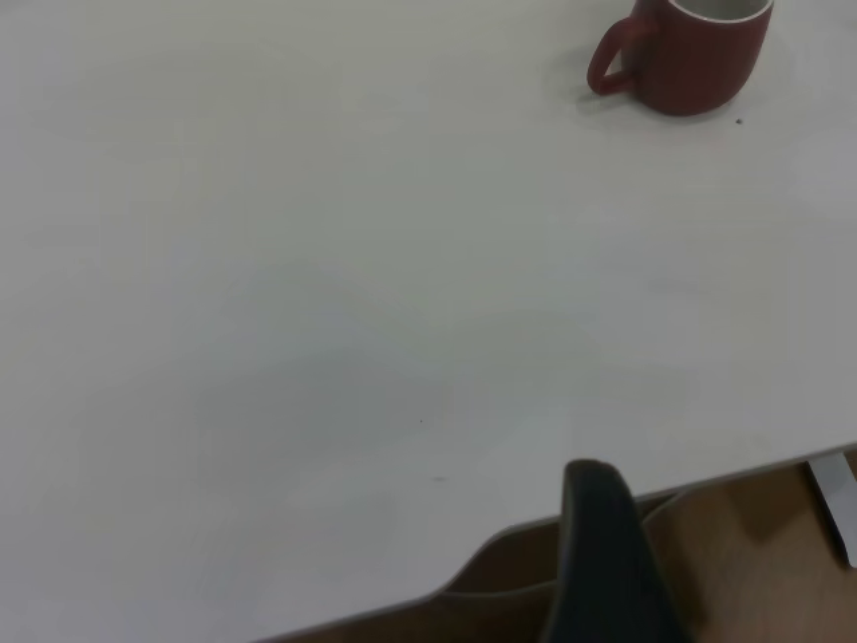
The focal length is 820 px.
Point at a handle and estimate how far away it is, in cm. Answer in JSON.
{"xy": [635, 27], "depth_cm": 53.2}
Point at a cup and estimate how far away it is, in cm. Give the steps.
Pixel: (688, 50)
Edges: (593, 57), (757, 57)
Size in the image = 757 - 593 = 164 px
True size ≈ 10.9 cm
Distance from the camera = focal length · true size / size in the image = 820 · 10.9 / 164 = 54.5 cm
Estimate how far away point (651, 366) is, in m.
0.499
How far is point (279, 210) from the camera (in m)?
0.540
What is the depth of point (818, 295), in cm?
52.7
